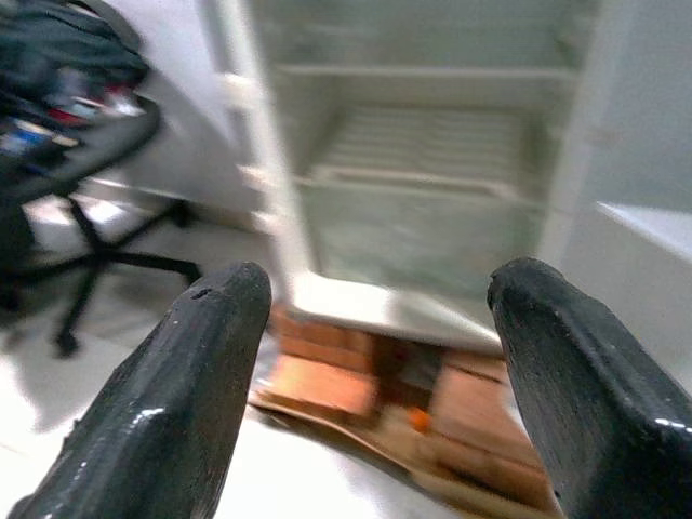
**Question:** Depth estimate for the office chair, please.
**Answer:** Relative to the camera, the office chair sits at a depth of 86.7 cm.

**Question:** Checking: how far is pixel column 460, row 430 from my camera right now?
**Answer:** The z-distance from the camera to pixel column 460, row 430 is 66.0 cm.

**Question:** Could you tell me how far apart pixel column 291, row 167 and pixel column 41, row 107 really are?
**Answer:** The vector from pixel column 291, row 167 to pixel column 41, row 107 has a length of 59.3 cm.

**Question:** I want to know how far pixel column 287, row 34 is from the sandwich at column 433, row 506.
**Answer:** I can't spot any sandwich.

